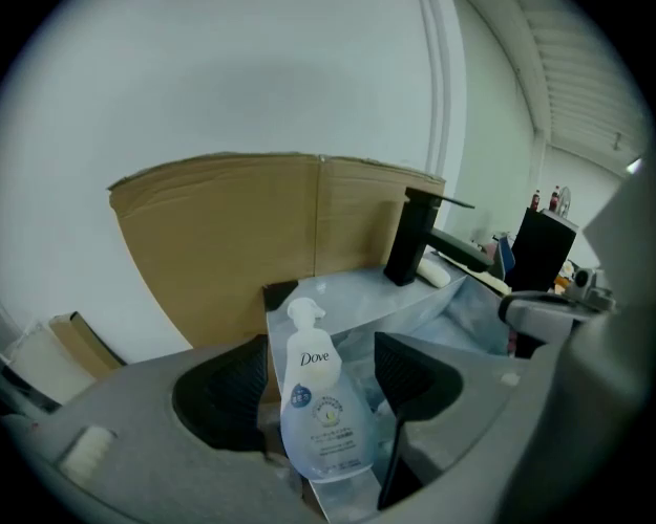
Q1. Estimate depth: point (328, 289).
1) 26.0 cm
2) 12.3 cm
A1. 1)

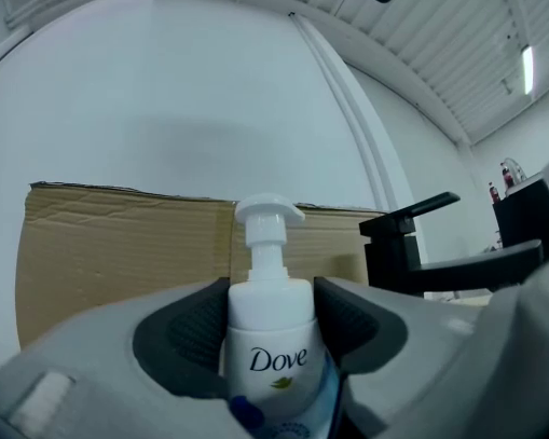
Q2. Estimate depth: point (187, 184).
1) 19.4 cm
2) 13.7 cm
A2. 1)

